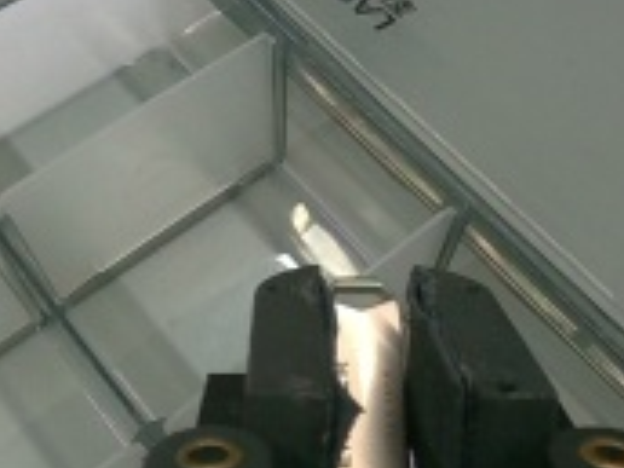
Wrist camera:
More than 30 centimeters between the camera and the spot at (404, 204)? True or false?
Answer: false
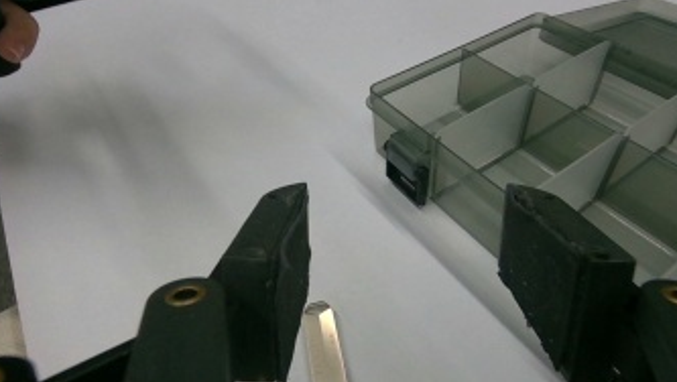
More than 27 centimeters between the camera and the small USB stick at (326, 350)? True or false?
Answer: false
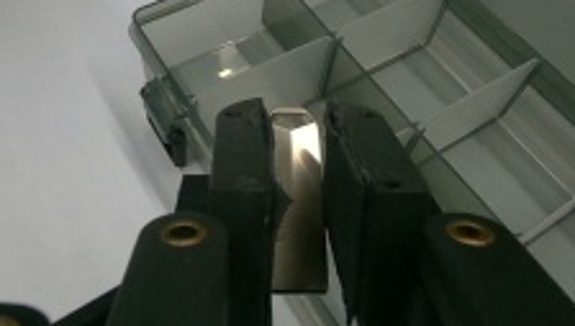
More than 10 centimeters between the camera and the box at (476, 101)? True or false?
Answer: true
